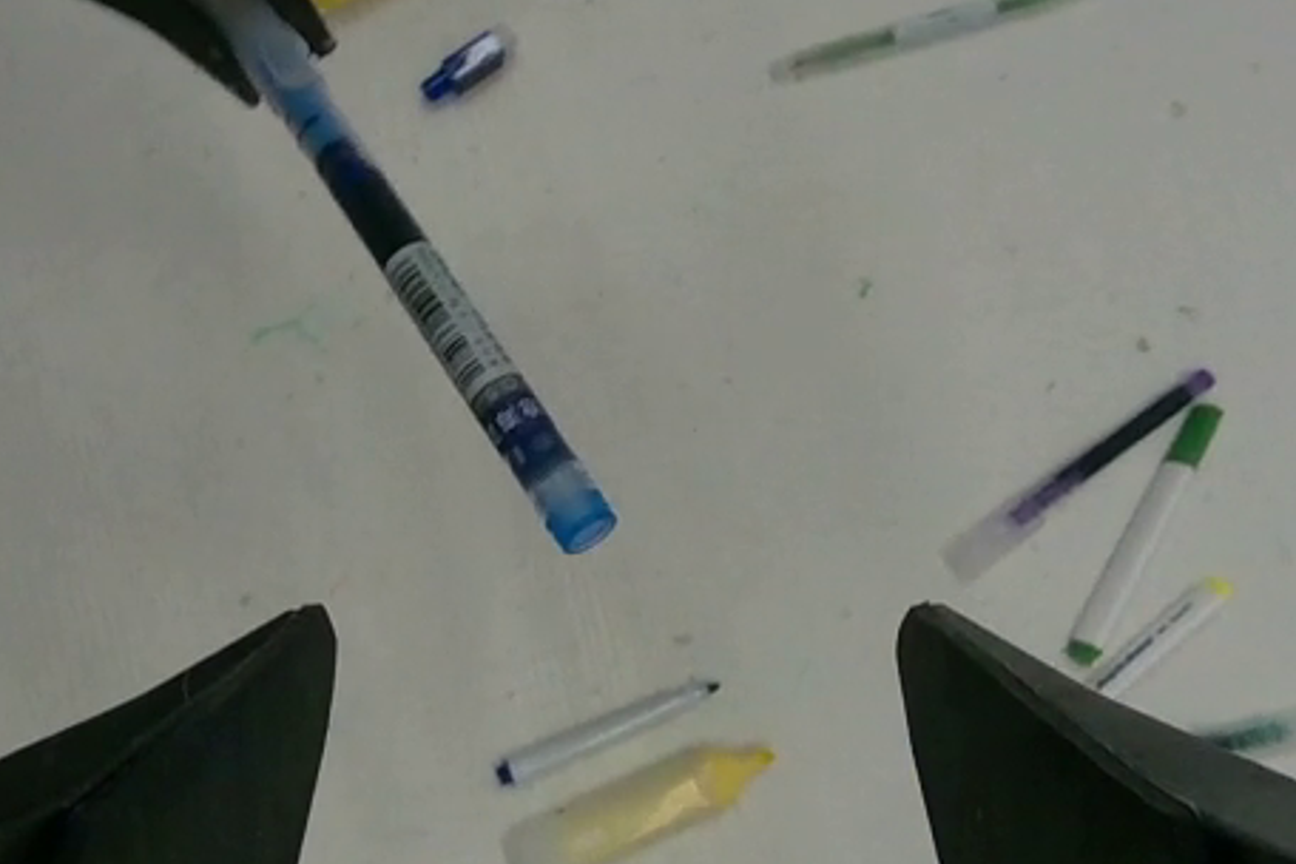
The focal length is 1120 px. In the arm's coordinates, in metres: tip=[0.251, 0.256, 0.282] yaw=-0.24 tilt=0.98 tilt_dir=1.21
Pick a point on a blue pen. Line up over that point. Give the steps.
Blue pen: at (277, 61)
Going straight down, the gripper lands at: (492, 547)
Error right in the picture: about -0.053 m
Error up in the picture: about 0.090 m
Picture right, in the arm's axes = (cos(yaw), sin(yaw)) = (cos(-0.24), sin(-0.24)) = (0.971, -0.238)
Picture up, in the arm's axes = (-sin(yaw), cos(yaw)) = (0.238, 0.971)
Move = error right * picture right + error up * picture up = -0.053 * (0.971, -0.238) + 0.090 * (0.238, 0.971) = (-0.030, 0.100) m
New position = tip + move = (0.251, 0.256) + (-0.030, 0.100) = (0.221, 0.356) m
Distance to move = sqrt((-0.030)^2 + 0.100^2) = 0.104 m
Lined up before the move (within 0.02 m)? 0.104 >= 0.02, so no
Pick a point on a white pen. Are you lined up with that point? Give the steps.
White pen: at (612, 729)
Going straight down, the gripper lands at: (492, 547)
Error right in the picture: about 0.044 m
Error up in the picture: about -0.067 m
Picture right, in the arm's axes = (cos(yaw), sin(yaw)) = (cos(-0.24), sin(-0.24)) = (0.971, -0.238)
Picture up, in the arm's axes = (-sin(yaw), cos(yaw)) = (0.238, 0.971)
Move = error right * picture right + error up * picture up = 0.044 * (0.971, -0.238) + (-0.067) * (0.238, 0.971) = (0.027, -0.076) m
New position = tip + move = (0.251, 0.256) + (0.027, -0.076) = (0.278, 0.180) m
Distance to move = sqrt(0.027^2 + (-0.076)^2) = 0.081 m
Lined up (within 0.02 m)? 0.081 >= 0.02, so no
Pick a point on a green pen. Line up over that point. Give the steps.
Green pen: at (973, 18)
Going straight down, the gripper lands at: (492, 547)
Error right in the picture: about 0.201 m
Error up in the picture: about 0.223 m
Picture right, in the arm's axes = (cos(yaw), sin(yaw)) = (cos(-0.24), sin(-0.24)) = (0.971, -0.238)
Picture up, in the arm's axes = (-sin(yaw), cos(yaw)) = (0.238, 0.971)
Move = error right * picture right + error up * picture up = 0.201 * (0.971, -0.238) + 0.223 * (0.238, 0.971) = (0.248, 0.169) m
New position = tip + move = (0.251, 0.256) + (0.248, 0.169) = (0.499, 0.425) m
Distance to move = sqrt(0.248^2 + 0.169^2) = 0.300 m
Lined up before the move (within 0.02 m)? 0.300 >= 0.02, so no
